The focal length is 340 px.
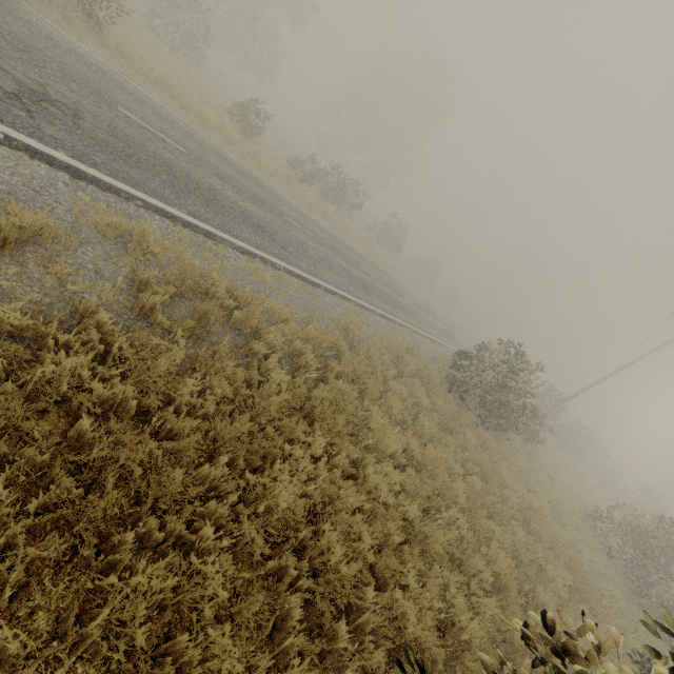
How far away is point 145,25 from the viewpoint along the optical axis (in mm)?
19125

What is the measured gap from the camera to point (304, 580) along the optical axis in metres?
3.70

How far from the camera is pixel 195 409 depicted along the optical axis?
433cm

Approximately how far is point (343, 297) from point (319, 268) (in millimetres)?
1356

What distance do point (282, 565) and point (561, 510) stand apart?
16291 millimetres

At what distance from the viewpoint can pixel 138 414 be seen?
389 centimetres

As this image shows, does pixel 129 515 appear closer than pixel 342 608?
Yes

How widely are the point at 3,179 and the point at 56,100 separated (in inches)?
121

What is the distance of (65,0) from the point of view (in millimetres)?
10469

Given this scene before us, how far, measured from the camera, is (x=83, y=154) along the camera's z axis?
5.90 meters

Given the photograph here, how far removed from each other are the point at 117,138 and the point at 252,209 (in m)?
4.03

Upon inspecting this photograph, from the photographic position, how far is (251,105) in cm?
1802

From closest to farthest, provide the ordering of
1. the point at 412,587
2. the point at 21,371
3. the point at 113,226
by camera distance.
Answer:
the point at 21,371, the point at 412,587, the point at 113,226

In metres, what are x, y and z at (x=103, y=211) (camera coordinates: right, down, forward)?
(-3.85, -2.08, 5.56)

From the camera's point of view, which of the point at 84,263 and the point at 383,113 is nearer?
the point at 84,263

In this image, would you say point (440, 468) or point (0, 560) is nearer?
point (0, 560)

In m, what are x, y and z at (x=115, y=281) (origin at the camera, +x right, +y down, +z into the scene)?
(-3.10, -0.77, 4.71)

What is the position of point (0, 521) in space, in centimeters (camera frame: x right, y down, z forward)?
(-240, 132, 241)

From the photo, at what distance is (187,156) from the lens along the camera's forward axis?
31.1ft

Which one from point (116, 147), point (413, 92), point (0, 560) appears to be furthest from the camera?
point (413, 92)

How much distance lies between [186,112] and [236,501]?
15.7 metres

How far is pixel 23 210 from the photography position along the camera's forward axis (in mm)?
4312
